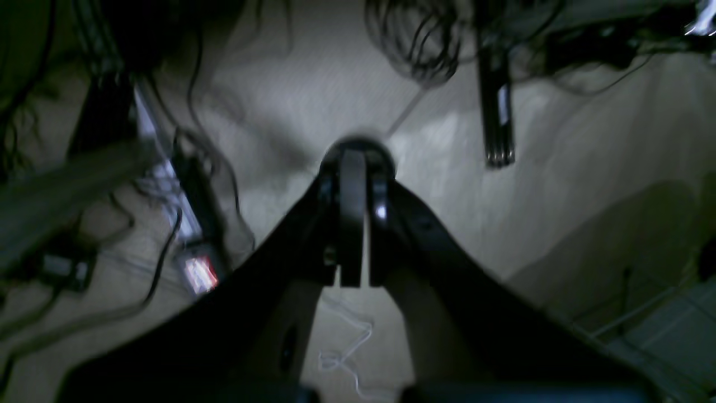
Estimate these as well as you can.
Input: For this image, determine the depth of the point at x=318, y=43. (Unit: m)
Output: 0.734 m.
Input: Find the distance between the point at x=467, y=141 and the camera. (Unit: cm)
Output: 94.0 cm.
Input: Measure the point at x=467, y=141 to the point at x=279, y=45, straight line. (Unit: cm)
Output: 59.3 cm.
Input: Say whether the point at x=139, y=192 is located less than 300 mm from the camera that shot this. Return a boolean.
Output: False
